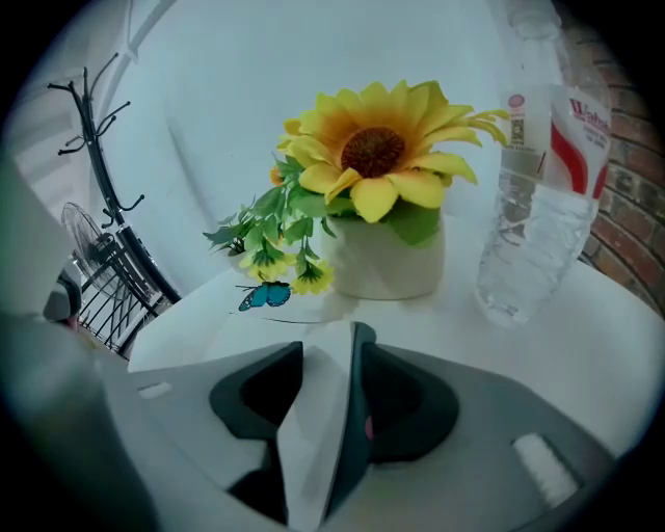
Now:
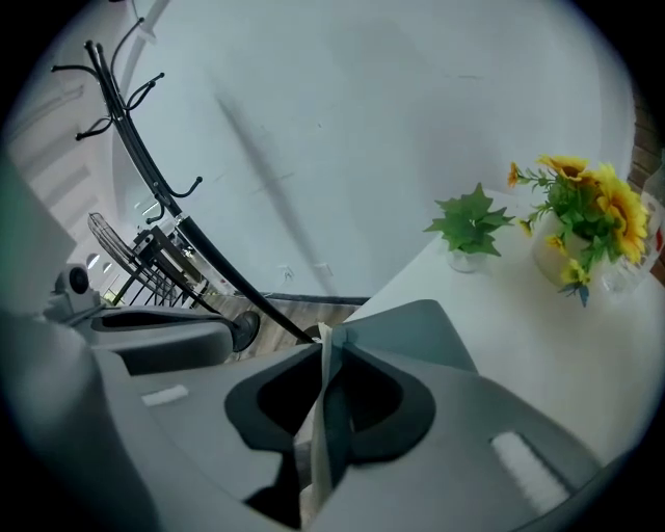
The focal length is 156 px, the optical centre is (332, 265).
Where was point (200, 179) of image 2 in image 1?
[142, 196]
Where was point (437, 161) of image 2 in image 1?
hidden
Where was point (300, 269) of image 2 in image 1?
hidden
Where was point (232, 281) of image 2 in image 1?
[157, 283]
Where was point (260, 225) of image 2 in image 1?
[197, 239]
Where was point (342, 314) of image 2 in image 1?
hidden
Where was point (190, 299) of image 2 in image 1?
[145, 309]
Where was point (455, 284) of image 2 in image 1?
[235, 286]
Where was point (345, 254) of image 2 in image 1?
hidden
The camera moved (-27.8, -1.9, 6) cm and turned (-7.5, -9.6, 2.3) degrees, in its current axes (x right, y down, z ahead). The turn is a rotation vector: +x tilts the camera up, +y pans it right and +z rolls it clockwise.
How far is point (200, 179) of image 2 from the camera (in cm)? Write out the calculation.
In image 1: (142, 196)
Lens distortion: too large to triangulate
Estimated depth: about 38.2 cm
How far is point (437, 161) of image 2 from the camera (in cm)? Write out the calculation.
In image 1: hidden, so can't triangulate
Estimated depth: about 37.5 cm
